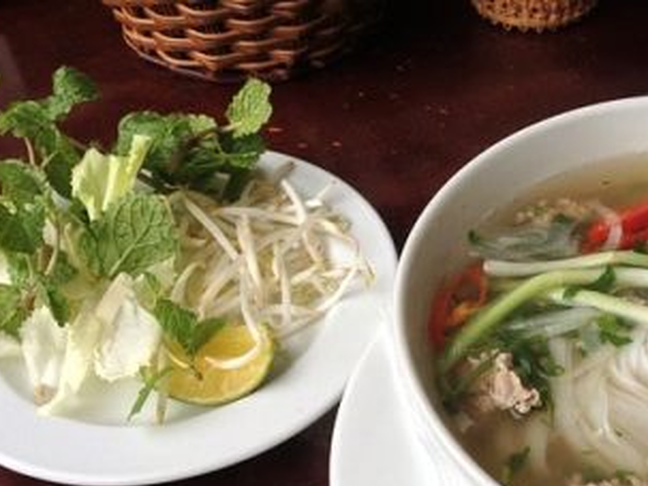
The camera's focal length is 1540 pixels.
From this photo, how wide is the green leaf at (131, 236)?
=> 3.1 centimeters.
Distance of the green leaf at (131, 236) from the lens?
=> 51.0 centimeters.
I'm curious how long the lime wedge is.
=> 3.8 centimeters.
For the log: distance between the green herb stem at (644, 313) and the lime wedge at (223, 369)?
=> 14.6 centimeters.
